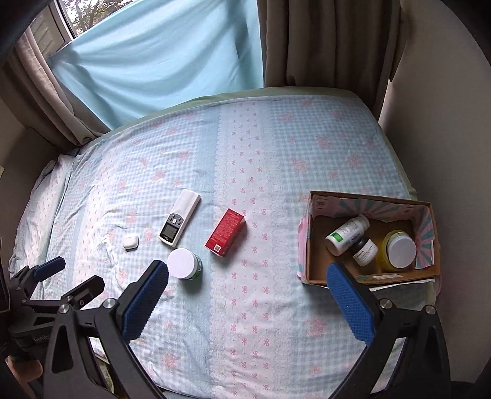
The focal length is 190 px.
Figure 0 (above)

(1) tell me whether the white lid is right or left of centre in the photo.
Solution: Right.
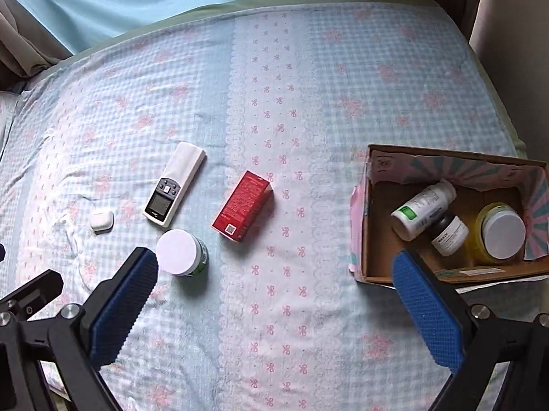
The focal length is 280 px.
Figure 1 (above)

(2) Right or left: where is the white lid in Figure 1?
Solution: Right.
